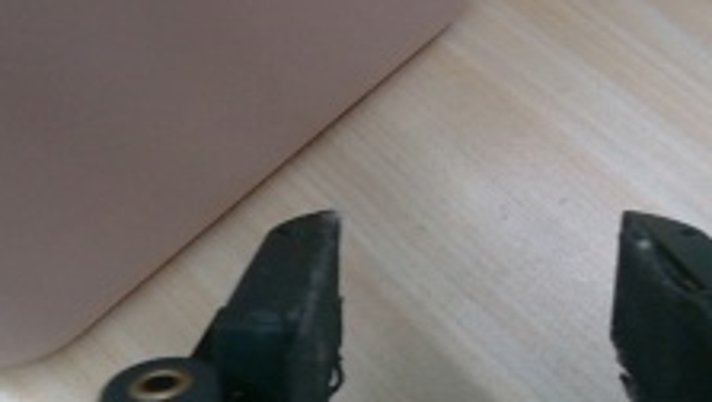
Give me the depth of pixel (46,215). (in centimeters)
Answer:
around 11.3cm
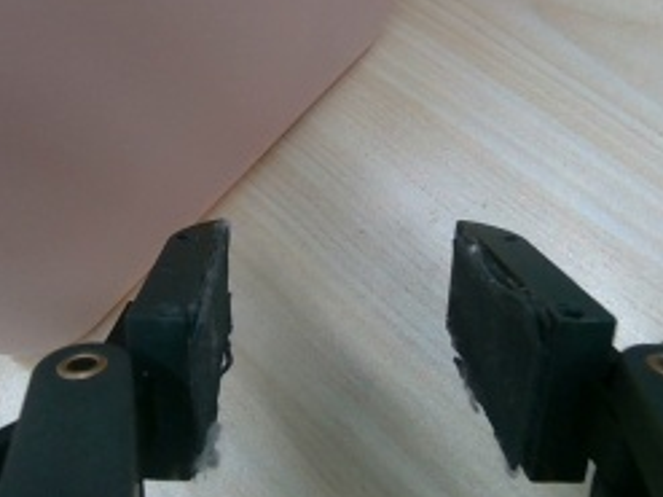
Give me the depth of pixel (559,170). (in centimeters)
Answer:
around 15.5cm
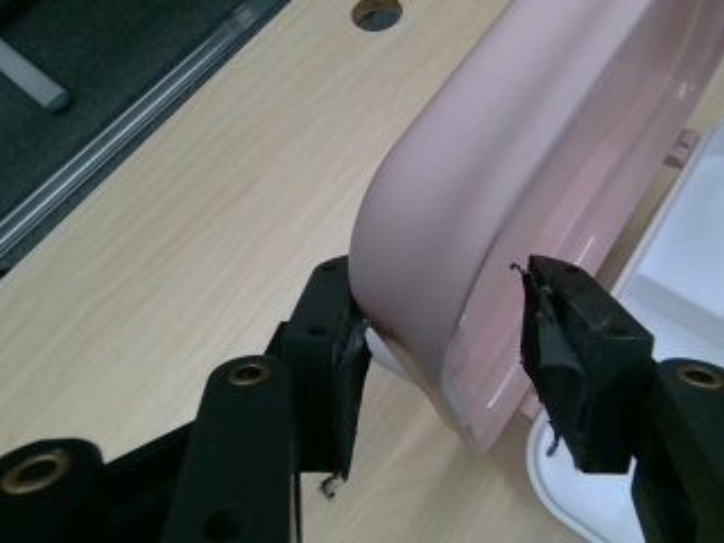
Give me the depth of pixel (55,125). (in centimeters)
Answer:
around 141.5cm
